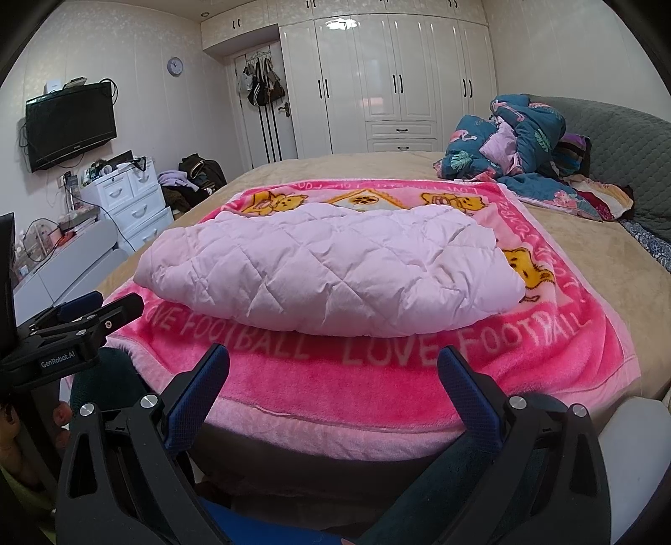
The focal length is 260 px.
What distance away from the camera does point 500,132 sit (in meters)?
0.882

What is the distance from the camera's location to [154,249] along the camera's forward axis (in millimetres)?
352

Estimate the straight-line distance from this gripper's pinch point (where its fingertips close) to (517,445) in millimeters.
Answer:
98

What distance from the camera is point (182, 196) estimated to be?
1623 mm

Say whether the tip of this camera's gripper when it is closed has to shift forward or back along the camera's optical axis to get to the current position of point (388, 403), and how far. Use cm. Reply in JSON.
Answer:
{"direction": "forward", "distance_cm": 11.7}

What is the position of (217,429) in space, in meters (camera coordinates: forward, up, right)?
(0.241, -0.181, -0.137)

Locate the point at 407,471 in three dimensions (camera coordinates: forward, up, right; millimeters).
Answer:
(211, -213, 80)

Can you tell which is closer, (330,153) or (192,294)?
(192,294)

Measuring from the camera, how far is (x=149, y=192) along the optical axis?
4.564ft

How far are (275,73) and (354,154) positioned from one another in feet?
6.663

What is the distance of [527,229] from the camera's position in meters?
0.517

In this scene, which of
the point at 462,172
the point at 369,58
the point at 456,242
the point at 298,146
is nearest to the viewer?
the point at 456,242

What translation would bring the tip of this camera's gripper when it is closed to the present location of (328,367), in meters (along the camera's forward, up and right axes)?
(0.164, -0.072, -0.007)

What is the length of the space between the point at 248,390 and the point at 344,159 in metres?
1.615

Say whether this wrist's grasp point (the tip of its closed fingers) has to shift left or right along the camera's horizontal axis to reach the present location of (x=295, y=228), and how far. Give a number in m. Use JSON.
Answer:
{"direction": "left", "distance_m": 0.056}

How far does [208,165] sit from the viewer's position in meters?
2.138

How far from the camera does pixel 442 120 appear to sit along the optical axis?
2.260 meters

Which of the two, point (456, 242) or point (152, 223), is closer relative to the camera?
point (456, 242)

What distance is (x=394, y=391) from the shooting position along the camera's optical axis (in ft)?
0.839

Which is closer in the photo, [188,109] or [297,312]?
[297,312]

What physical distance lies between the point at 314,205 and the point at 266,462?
0.441m

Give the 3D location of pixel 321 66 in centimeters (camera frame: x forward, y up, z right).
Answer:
(207.5, 223.0, -12.9)

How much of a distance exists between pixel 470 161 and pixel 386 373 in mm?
997

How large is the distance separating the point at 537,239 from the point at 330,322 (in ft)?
1.763

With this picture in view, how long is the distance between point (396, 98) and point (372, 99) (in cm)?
25.4

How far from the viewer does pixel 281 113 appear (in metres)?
2.795

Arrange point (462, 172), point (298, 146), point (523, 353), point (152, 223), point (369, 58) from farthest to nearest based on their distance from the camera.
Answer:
1. point (298, 146)
2. point (369, 58)
3. point (152, 223)
4. point (462, 172)
5. point (523, 353)
